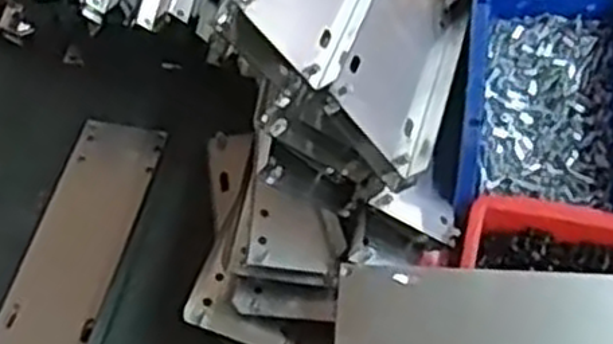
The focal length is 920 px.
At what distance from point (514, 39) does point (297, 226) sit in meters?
0.192

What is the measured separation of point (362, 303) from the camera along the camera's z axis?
1.554 feet

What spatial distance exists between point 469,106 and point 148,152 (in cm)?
21.0

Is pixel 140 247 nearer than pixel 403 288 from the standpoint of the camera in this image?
No

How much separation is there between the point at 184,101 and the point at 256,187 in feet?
0.433

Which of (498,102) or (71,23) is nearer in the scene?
(498,102)

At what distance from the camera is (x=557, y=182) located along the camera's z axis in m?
0.530

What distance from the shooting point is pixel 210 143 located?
23.12 inches

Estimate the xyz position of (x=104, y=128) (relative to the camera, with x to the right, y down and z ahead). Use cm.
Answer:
(-13.4, -2.9, 61.2)

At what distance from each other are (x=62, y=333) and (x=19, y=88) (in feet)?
0.636

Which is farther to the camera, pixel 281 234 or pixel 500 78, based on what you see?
pixel 500 78

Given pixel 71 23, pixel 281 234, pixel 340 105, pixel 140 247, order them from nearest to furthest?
pixel 340 105
pixel 281 234
pixel 140 247
pixel 71 23

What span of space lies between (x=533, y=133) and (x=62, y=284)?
29.1 centimetres

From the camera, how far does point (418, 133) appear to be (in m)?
0.487

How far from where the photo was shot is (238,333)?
1.668ft

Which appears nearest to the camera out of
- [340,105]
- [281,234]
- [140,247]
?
[340,105]

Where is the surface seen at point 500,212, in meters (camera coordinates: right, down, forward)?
(0.108, 0.023, 0.507)

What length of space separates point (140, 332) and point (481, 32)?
0.269 meters

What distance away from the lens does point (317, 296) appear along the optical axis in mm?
513

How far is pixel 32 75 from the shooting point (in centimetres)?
63.6

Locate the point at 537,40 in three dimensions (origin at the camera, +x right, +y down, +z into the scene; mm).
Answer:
(147, -83, 578)

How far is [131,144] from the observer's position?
23.66 inches

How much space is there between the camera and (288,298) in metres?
0.513
